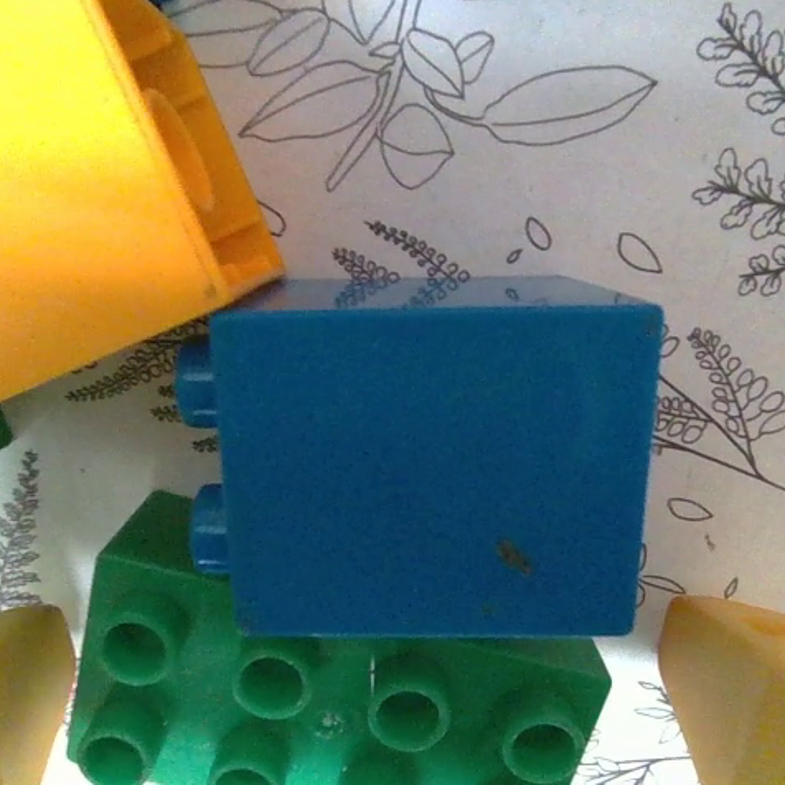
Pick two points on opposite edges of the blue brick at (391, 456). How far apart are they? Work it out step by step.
Real size ≈ 3.8 cm
Endpoints: (221, 456), (648, 456)
Apparent size = 648 - 221 = 427 px
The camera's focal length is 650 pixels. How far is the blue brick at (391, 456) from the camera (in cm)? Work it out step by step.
Depth = focal length × real size / apparent size = 650 × 3.8 / 427 = 5.8 cm
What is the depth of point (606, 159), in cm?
7.9
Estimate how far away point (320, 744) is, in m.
0.080
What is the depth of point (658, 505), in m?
0.090
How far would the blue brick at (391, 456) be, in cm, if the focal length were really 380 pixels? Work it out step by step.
Depth = focal length × real size / apparent size = 380 × 3.8 / 427 = 3.4 cm
